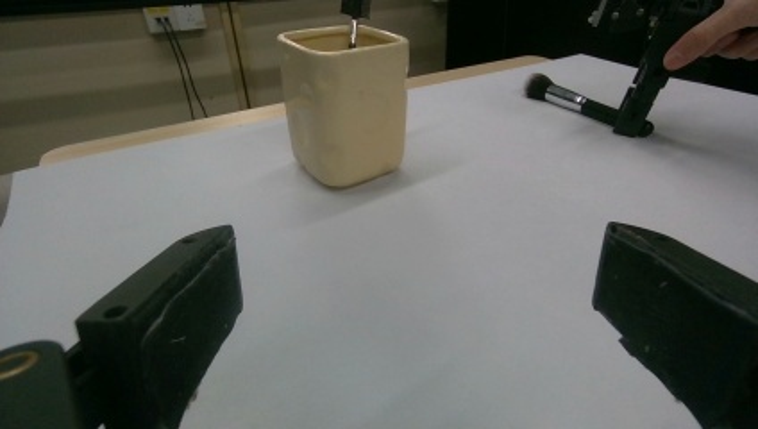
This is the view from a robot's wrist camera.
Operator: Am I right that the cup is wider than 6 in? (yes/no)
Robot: No.
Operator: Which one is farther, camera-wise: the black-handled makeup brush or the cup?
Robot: The black-handled makeup brush.
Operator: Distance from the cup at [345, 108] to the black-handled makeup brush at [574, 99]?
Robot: About 12.4 in.
